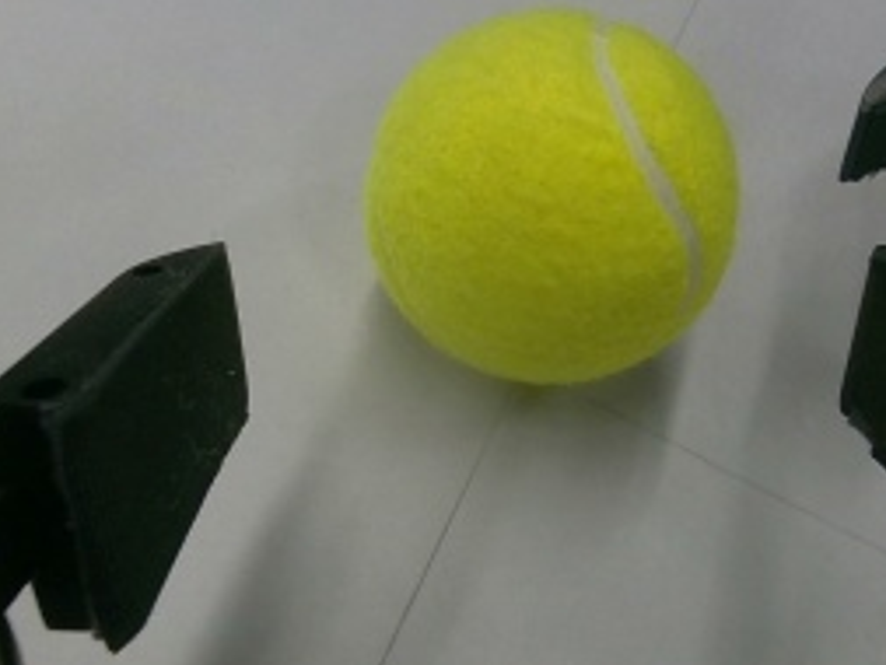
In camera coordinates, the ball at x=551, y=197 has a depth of 111 millimeters.
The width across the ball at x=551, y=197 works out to 61 millimeters.
